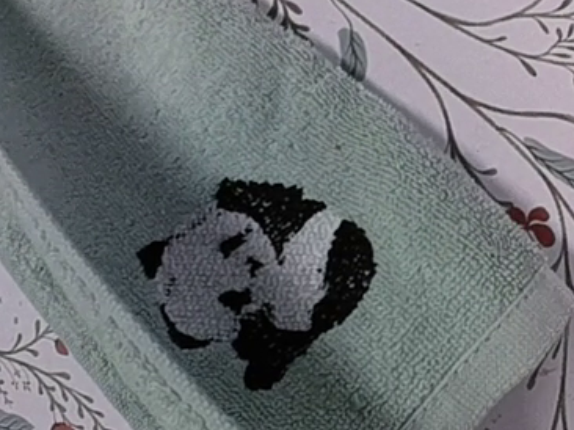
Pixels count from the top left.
Check whether the width of the black-and-white panda motif is under 12 cm. Format: JSON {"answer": true}
